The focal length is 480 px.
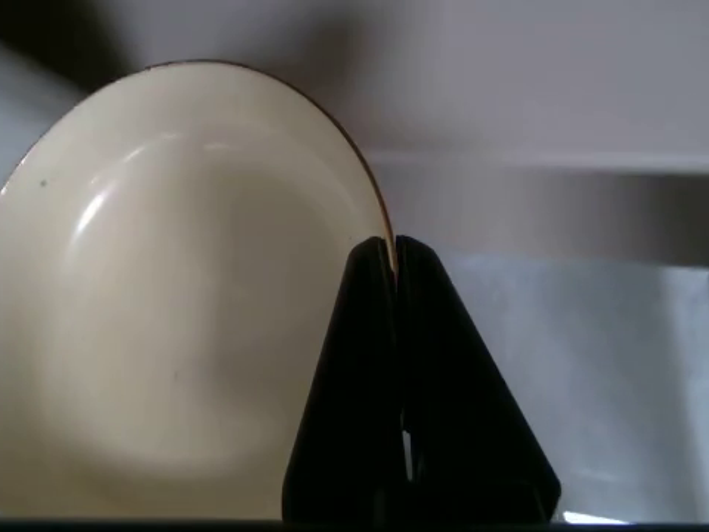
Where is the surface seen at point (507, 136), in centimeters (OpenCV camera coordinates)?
(7.2, -6.1, 22.8)

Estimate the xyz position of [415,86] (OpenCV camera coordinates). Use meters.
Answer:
(0.031, -0.090, 0.243)

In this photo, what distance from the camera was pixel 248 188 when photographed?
156mm

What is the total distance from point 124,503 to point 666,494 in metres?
0.606

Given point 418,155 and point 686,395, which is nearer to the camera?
point 418,155

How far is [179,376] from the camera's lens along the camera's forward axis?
0.155m

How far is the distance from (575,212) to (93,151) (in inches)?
16.76

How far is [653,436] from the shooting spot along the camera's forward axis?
0.546 metres

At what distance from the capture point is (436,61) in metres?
0.241

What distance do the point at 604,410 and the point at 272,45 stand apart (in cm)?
53.4

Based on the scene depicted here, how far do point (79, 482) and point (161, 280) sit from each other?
0.212 feet

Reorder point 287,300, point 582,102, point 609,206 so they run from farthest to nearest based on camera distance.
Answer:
1. point 609,206
2. point 582,102
3. point 287,300

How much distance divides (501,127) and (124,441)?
20.2cm

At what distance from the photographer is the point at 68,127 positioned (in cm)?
15.1

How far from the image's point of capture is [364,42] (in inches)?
9.93

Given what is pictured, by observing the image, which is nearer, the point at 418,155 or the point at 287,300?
the point at 287,300

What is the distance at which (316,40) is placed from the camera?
0.848 ft

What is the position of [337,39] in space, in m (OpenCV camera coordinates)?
(-0.009, -0.120, 0.256)

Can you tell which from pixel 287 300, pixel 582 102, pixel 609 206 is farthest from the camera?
pixel 609 206

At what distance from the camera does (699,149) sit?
0.677 ft

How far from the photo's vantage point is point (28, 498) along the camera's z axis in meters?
0.136

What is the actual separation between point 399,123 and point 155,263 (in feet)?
0.461

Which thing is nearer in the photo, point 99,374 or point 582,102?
point 99,374
